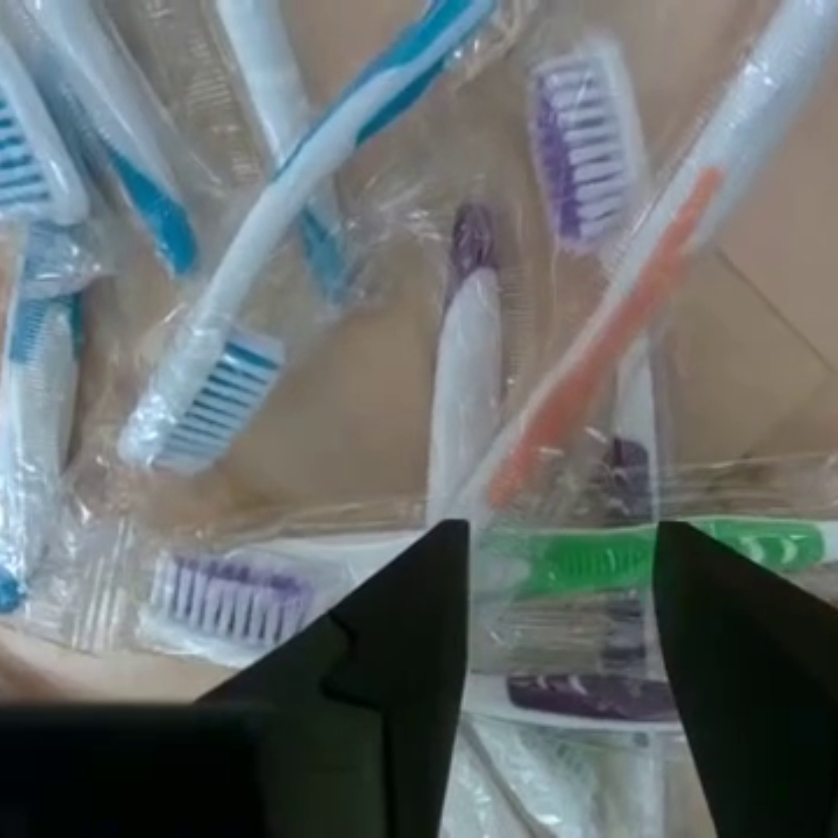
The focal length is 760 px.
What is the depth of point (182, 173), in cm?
12.5
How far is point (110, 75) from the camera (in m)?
0.12
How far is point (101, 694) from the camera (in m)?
0.17
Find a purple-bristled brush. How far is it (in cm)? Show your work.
Position in the image: (580, 119)
Edges: (568, 55), (608, 237)
Apparent size = √((608 - 568)² + (237 - 55)²) = 186 px
True size ≈ 2.8 cm
Distance = focal length · true size / apparent size = 760 · 2.8 / 186 = 11.4 cm
